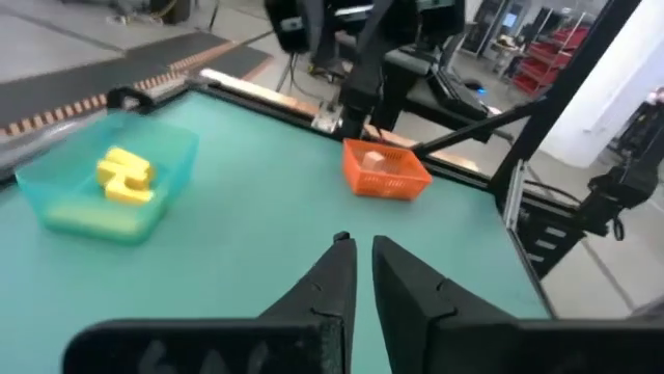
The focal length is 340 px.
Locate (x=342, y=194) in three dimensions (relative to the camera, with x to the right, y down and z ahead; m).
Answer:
(0.014, 0.008, 0.592)

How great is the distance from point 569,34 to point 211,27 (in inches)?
188.57

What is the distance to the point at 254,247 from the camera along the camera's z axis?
437mm

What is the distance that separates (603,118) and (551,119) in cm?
376.4

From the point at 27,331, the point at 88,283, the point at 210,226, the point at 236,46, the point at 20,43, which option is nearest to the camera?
the point at 27,331

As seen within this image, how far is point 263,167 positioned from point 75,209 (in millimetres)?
287

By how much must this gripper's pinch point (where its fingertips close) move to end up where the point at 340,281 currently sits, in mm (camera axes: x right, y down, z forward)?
(-9, 1, -37)

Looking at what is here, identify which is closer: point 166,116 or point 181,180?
point 181,180

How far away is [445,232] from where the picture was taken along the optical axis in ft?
1.931

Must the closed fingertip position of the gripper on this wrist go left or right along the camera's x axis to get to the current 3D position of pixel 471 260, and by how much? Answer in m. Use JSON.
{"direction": "right", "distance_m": 0.212}

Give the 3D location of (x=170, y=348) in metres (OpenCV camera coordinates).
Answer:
(-0.017, 0.017, 0.035)

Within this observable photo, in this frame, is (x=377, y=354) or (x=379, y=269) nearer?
(x=379, y=269)

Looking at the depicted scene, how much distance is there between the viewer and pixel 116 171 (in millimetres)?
431

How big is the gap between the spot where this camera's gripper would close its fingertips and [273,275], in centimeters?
32.2

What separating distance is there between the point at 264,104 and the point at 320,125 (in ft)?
0.490

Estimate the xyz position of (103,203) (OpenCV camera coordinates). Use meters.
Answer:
(-0.245, 0.014, 0.351)

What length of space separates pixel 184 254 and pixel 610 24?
2.438 ft

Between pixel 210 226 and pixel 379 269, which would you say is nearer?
pixel 379 269

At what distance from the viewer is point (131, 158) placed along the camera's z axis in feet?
1.500

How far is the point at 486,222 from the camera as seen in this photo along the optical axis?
25.67 inches

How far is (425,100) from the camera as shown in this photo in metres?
1.069

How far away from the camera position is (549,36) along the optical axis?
4.730 m

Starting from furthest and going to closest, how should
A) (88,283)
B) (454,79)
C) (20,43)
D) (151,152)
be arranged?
(20,43) > (454,79) > (151,152) > (88,283)

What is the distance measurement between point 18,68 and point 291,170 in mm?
2668

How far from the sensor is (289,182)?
22.67 inches

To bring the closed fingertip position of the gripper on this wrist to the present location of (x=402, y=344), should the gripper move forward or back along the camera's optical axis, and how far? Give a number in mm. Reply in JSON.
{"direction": "back", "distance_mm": 36}

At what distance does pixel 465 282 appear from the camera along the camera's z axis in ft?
1.633
